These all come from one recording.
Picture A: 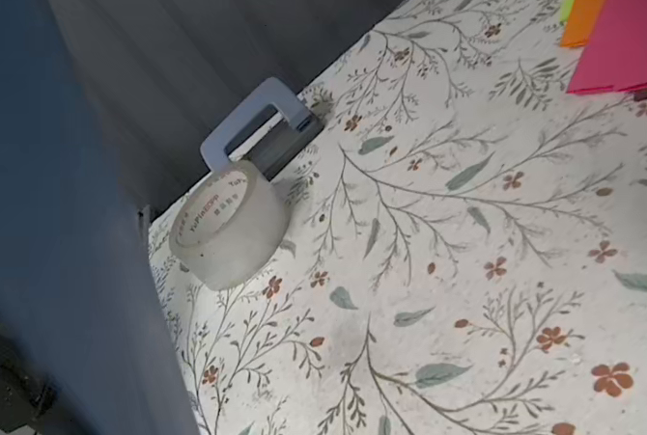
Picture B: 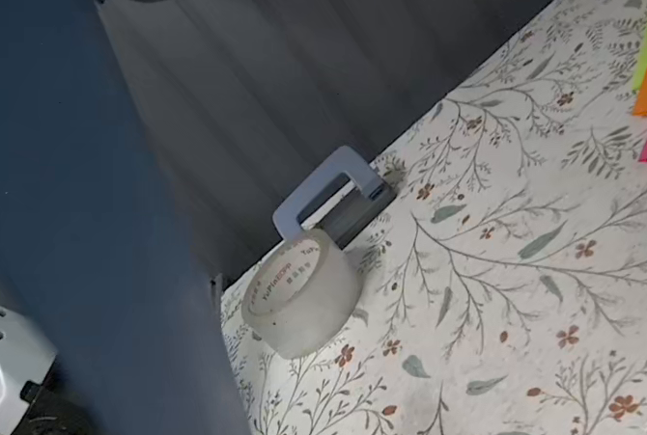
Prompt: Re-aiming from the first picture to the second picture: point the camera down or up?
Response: Up

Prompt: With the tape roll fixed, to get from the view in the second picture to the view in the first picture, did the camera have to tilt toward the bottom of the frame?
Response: Yes

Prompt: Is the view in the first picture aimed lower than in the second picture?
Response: Yes

